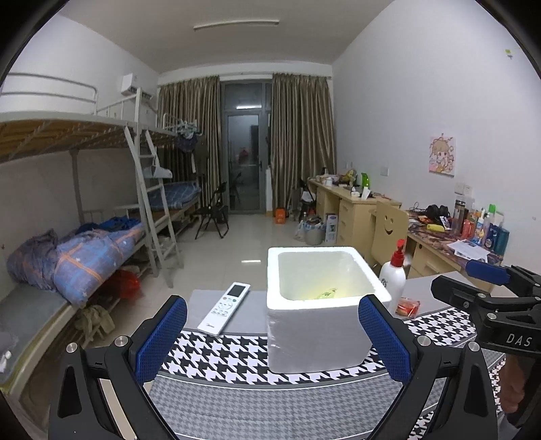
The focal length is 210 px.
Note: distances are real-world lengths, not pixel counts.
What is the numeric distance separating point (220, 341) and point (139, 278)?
6.387 ft

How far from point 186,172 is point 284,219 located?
6.475ft

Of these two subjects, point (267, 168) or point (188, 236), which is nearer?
point (188, 236)

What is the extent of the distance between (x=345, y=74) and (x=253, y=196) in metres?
2.865

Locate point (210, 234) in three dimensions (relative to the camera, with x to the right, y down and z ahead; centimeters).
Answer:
(-92.3, -2.7, 304.3)

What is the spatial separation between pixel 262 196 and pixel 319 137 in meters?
1.550

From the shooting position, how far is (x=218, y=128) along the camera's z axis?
3285 millimetres

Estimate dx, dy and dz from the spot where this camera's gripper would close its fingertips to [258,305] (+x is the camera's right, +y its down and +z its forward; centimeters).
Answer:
(-3.1, 13.2, 34.8)

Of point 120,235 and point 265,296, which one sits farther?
point 120,235

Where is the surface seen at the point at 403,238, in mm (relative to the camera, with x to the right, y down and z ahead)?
(750, 13, 1016)

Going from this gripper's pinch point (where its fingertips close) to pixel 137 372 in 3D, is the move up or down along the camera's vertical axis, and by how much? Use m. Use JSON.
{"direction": "down", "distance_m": 0.017}

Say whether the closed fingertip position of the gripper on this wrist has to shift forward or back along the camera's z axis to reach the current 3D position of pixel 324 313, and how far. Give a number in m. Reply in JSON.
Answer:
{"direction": "forward", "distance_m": 0.114}

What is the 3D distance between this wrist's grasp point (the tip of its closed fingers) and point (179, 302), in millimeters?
58

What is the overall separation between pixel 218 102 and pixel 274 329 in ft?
12.950

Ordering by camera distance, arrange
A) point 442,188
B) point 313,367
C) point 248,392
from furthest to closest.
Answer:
point 442,188
point 313,367
point 248,392

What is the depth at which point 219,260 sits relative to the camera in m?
2.265

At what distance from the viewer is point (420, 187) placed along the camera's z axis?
4.836ft

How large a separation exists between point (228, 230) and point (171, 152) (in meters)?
1.910

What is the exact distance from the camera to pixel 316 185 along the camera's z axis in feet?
9.813

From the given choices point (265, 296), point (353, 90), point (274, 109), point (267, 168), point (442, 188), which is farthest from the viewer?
point (267, 168)

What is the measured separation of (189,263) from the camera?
7.119 ft

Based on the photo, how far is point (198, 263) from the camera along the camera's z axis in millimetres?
2172

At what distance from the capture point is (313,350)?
0.894 feet

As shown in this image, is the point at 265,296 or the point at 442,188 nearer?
the point at 265,296

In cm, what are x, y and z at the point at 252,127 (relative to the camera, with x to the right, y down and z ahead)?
(-35.7, -202.5, 350.2)

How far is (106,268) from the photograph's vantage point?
2.949 feet

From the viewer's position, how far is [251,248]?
2565 millimetres
